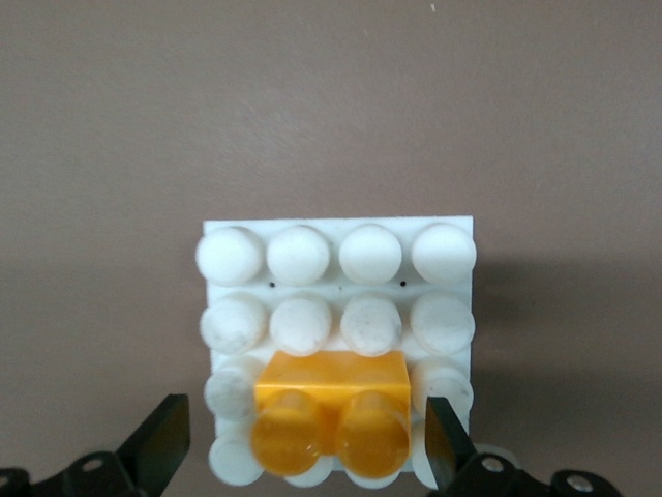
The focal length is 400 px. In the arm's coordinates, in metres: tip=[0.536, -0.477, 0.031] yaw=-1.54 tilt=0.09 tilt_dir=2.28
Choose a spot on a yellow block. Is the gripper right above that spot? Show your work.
Yellow block: at (332, 399)
Going straight down, the gripper lands at: (309, 404)
Offset right in the image: about 0.010 m
Offset up in the image: about 0.003 m
Image right, in the arm's axes = (cos(yaw), sin(yaw)) = (cos(-1.54), sin(-1.54)) = (0.031, -1.000)
Image up, in the arm's axes = (-sin(yaw), cos(yaw)) = (1.000, 0.031)
Move = offset right * image right + offset up * image up = 0.010 * (0.031, -1.000) + 0.003 * (1.000, 0.031) = (0.003, -0.010) m
New position = tip + move = (0.536, -0.477) + (0.003, -0.010) = (0.539, -0.487) m
Length of the move = sqrt(0.003^2 + (-0.010)^2) = 0.010 m
Lined up (within 0.02 m)? 0.010 < 0.02, so yes
